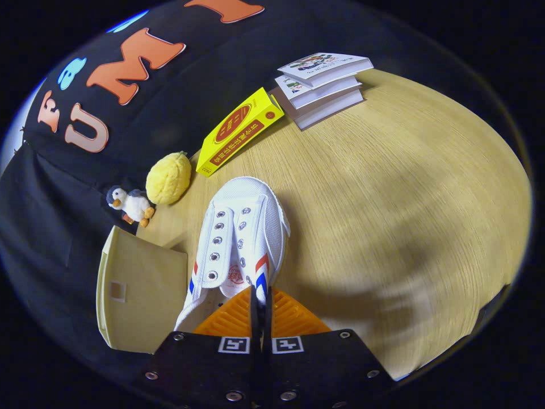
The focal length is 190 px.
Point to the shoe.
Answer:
(240, 239)

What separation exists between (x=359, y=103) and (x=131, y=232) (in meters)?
1.32

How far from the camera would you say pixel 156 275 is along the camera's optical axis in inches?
10.15

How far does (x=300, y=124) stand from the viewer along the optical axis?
33.9 cm

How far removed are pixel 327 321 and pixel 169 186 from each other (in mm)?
510

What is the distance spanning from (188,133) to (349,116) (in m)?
0.64

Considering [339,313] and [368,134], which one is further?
[368,134]

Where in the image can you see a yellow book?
(239, 132)

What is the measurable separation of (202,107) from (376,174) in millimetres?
660

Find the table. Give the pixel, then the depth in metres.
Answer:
[403, 215], 0.167 metres

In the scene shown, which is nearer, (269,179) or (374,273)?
(374,273)

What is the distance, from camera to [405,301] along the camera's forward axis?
0.383 feet

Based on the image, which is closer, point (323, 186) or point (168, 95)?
point (323, 186)

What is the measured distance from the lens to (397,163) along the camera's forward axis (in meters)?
0.20

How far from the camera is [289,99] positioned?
1.014ft

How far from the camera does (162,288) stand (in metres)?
0.25

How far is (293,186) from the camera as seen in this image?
0.28 meters

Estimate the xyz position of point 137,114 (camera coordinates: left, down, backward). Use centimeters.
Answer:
(54.9, -44.1, -53.1)

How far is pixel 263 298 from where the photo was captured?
0.12m

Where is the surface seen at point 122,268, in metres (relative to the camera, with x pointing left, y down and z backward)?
(0.236, 0.115, -0.206)

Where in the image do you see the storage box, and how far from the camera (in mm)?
(141, 289), 215 mm
